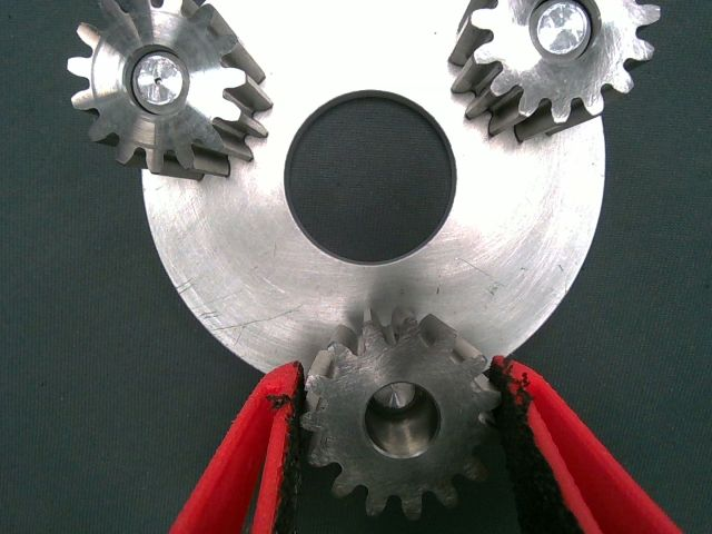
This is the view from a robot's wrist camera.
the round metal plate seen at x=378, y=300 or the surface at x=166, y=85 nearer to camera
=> That would be the surface at x=166, y=85.
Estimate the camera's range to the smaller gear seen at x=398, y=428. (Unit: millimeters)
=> I'd estimate 92 mm.
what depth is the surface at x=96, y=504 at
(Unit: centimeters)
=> The depth is 15.0 cm.
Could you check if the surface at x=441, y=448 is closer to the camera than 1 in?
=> No.
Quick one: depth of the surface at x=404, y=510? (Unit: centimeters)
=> Approximately 8.6 cm.
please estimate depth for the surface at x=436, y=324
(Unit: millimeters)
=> I'd say 93 mm.
